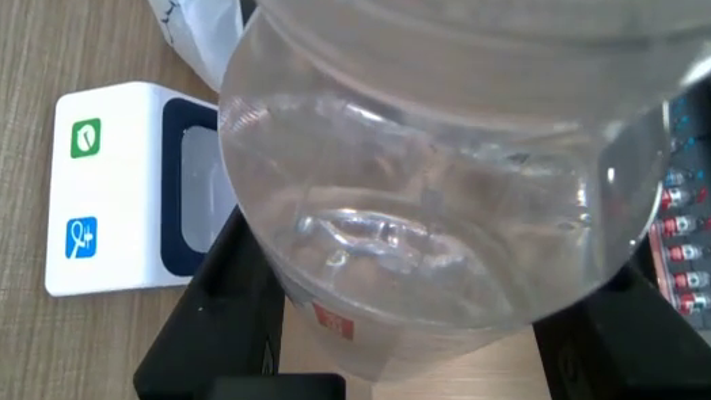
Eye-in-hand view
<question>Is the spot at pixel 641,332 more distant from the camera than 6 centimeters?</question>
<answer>Yep</answer>
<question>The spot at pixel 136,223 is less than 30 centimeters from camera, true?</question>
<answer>Yep</answer>
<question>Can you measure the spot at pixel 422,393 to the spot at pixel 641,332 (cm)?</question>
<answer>45.8</answer>
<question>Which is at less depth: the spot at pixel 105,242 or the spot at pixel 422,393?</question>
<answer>spot at pixel 105,242</answer>
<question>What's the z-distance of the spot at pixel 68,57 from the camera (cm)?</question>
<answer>22.1</answer>
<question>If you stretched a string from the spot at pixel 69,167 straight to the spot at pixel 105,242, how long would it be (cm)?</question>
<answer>4.0</answer>
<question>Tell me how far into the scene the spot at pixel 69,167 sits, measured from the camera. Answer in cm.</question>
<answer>19.8</answer>
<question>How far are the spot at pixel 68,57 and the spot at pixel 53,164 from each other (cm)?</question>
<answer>6.2</answer>
